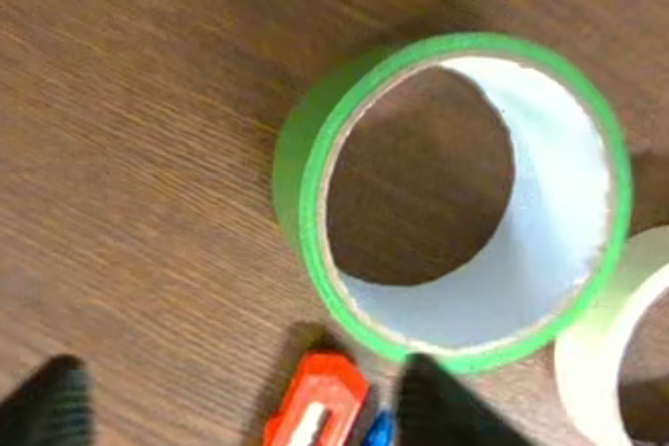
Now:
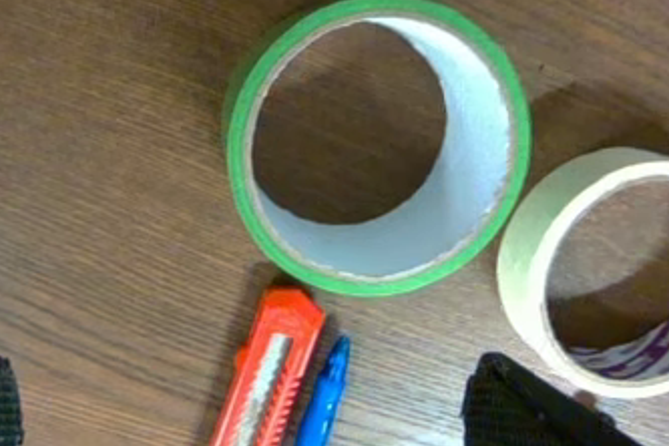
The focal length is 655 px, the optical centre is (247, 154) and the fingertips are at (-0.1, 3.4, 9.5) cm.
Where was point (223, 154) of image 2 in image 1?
[273, 198]
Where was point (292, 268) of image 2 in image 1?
[360, 333]
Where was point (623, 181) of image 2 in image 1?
out of view
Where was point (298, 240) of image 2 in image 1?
[364, 302]
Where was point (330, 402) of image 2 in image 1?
out of view
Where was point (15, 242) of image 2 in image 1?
[27, 278]
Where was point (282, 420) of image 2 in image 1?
out of view
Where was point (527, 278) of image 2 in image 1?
[593, 360]
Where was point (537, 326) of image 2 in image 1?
[603, 415]
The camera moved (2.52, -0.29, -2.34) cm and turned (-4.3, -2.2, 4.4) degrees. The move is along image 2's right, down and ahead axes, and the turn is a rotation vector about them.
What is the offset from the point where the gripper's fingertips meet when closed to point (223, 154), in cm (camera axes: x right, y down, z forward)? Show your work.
In image 1: (273, 198)
Lens distortion: small
Corrected for the turn = (273, 198) rotated by (4.3, 2.2, -4.4) degrees = (300, 146)
Shift in x = 300 − 223 = 77 px
Pixels from centre = 300 − 247 = 53 px
Depth = (focal length × move right − pixels from centre × move ahead) / shift = (655 × 2.52 − 53 × (-2.34)) / 77 = (1650.6 − (-124.02)) / 77 = 1774.62 / 77 = 23.0 cm
Right of the camera = (x − centre x) × depth / focal length = (223 − 247) × 23.0 / 655 = -0.8 cm
Down from the camera = (y − centre y) × depth / focal length = (154 − 154) × 23.0 / 655 = 0.0 cm
From the fingertips = (right, down, depth) − fingertips = (-0.8, 0.0, 23.0) − (-0.1, 3.4, 9.5) = (-0.7, -3.4, 13.5) cm
Would the fingertips close on that exact spot? no
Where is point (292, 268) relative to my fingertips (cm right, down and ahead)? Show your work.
In image 1: (360, 333)
Lens distortion: small
Corrected for the turn = (360, 333) rotated by (4.3, 2.2, -4.4) degrees = (395, 272)
Shift in x = 395 − 292 = 103 px
Pixels from centre = 395 − 247 = 148 px
Depth = (focal length × move right − pixels from centre × move ahead) / shift = (655 × 2.52 − 148 × (-2.34)) / 103 = (1650.6 − (-346.32)) / 103 = 1996.92 / 103 = 19.4 cm
Right of the camera = (x − centre x) × depth / focal length = (292 − 247) × 19.4 / 655 = 1.3 cm
Down from the camera = (y − centre y) × depth / focal length = (268 − 154) × 19.4 / 655 = 3.4 cm
From the fingertips = (right, down, depth) − fingertips = (1.3, 3.4, 19.4) − (-0.1, 3.4, 9.5) = (1.4, 0.0, 9.9) cm
Would the fingertips close on that exact spot? no
